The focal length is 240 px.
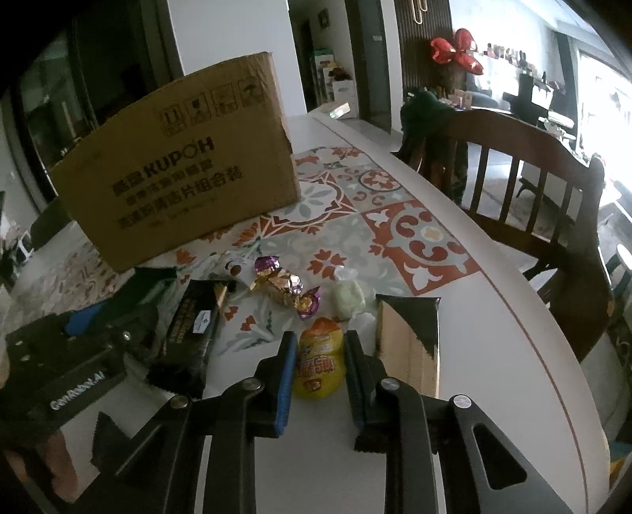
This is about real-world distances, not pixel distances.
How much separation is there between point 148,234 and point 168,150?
90 mm

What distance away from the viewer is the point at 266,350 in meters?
0.140

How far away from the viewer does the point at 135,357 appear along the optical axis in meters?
0.118

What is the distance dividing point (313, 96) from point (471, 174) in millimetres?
2815

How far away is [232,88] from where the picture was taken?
0.135 metres

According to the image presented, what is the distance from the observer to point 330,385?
104 mm

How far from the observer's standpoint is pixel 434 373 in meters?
0.103

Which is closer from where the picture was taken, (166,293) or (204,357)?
(204,357)

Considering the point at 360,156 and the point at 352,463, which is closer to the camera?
the point at 352,463

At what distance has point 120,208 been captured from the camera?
16.5cm

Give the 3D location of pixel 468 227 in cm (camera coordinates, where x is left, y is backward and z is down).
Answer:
(-12.9, -18.0, -3.9)

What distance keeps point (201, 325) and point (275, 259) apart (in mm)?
68

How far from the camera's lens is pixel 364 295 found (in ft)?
0.504

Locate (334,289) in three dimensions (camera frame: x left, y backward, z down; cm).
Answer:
(-0.9, -15.1, 1.0)

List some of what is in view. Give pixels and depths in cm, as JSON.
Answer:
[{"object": "yellow snack", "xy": [318, 366], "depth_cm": 10.4}]

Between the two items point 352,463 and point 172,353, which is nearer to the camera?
point 352,463

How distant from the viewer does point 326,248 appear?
18.9 centimetres

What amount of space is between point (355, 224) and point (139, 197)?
0.198 meters
